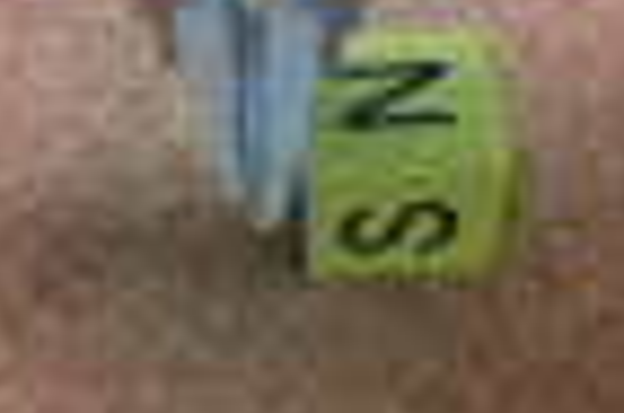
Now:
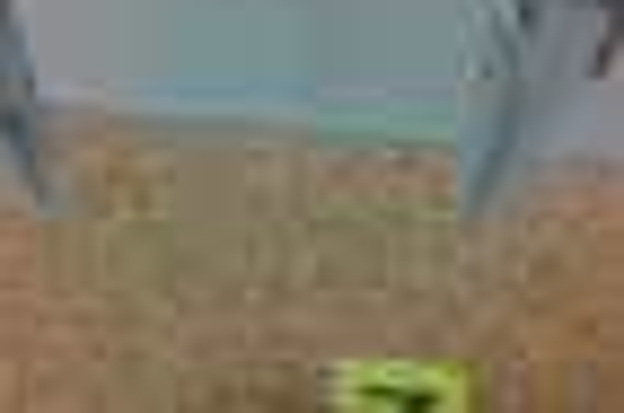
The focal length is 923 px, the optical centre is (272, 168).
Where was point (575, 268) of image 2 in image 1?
out of view
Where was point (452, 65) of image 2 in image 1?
out of view
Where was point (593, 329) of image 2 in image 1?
out of view
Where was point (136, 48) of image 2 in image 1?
out of view
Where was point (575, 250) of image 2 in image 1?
out of view
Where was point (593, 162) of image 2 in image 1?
out of view
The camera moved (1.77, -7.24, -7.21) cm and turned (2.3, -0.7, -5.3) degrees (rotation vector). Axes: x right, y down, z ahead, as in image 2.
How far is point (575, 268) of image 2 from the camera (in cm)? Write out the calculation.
In image 1: out of view, so can't triangulate
Depth by eye: about 31.5 cm
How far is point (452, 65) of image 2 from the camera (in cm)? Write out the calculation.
In image 1: out of view, so can't triangulate
Depth by eye: about 36.0 cm
